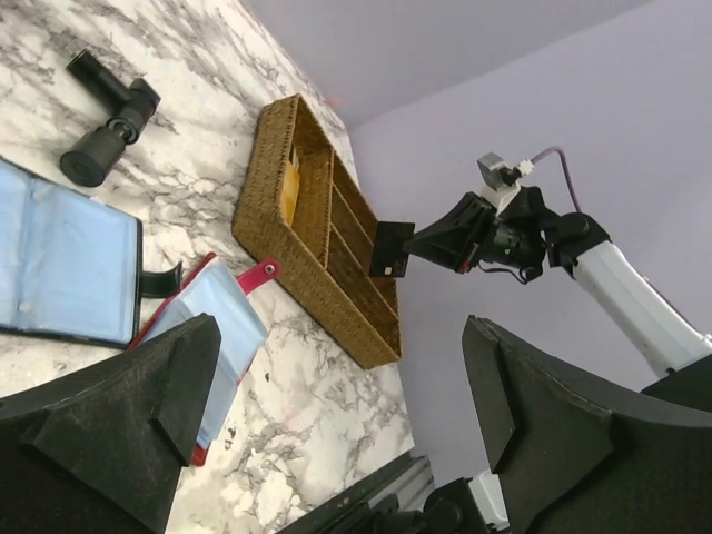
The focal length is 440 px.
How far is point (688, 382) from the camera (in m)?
0.451
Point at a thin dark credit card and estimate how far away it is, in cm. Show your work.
Location: (389, 246)
Edges: (386, 275), (396, 223)
Size in pixels = √((396 − 386)² + (275 − 223)²) = 53 px
Real size ≈ 7.6 cm
Depth = focal length × real size ÷ size in pixels = 440 × 7.6 ÷ 53 = 63.1 cm
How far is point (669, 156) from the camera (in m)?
0.770
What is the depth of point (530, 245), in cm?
61.8
